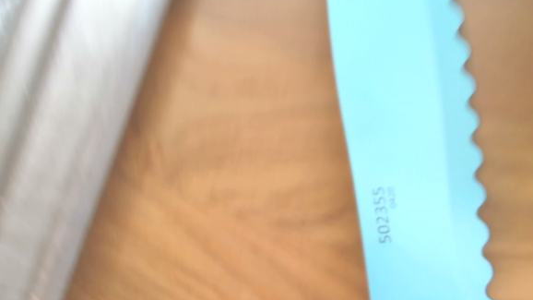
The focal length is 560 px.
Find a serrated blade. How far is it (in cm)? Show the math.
Location: (415, 159)
Opposite edges: (352, 174), (481, 159)
Span in pixels = √((481 − 352)² + (174 − 159)²) = 130 px
Actual span ≈ 3.7 cm
Depth = focal length × actual span / span in pixels = 560 × 3.7 / 130 = 15.9 cm
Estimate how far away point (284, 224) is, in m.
0.166
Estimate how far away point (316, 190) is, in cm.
16.6
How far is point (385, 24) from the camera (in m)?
0.157
